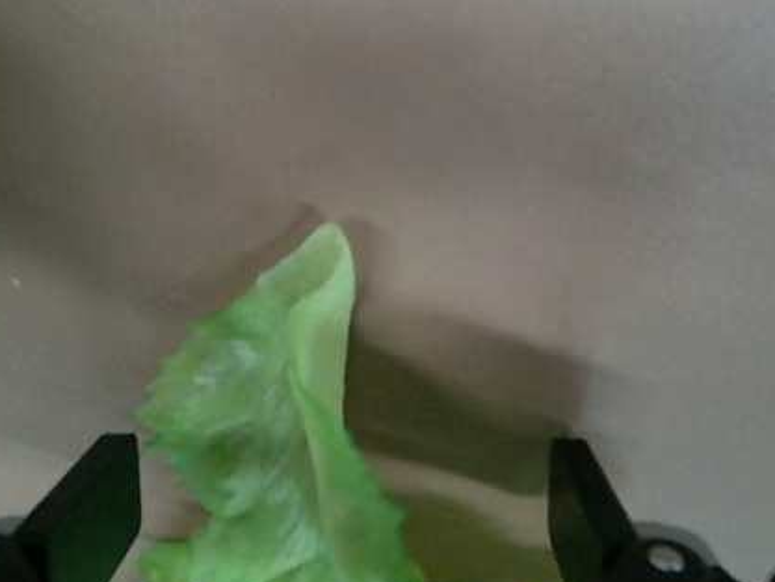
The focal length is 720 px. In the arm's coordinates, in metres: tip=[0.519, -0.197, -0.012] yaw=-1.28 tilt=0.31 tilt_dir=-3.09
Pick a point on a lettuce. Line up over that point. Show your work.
Lettuce: pixel (296, 555)
Spot straight below the gripper: (351, 456)
Offset right in the image: about -0.007 m
Offset up in the image: about 0.000 m
Image right, in the arm's axes = (cos(yaw), sin(yaw)) = (cos(-1.28), sin(-1.28)) = (0.287, -0.958)
Image up, in the arm's axes = (-sin(yaw), cos(yaw)) = (0.958, 0.287)
Move = offset right * image right + offset up * image up = -0.007 * (0.287, -0.958) + 0.000 * (0.958, 0.287) = (-0.002, 0.007) m
Target = tip + move = (0.519, -0.197) + (-0.002, 0.007) = (0.517, -0.190) m
Distance to move = sqrt((-0.002)^2 + 0.007^2) = 0.007 m
Lined up before moving (within 0.02 m)? 0.007 < 0.02, so yes
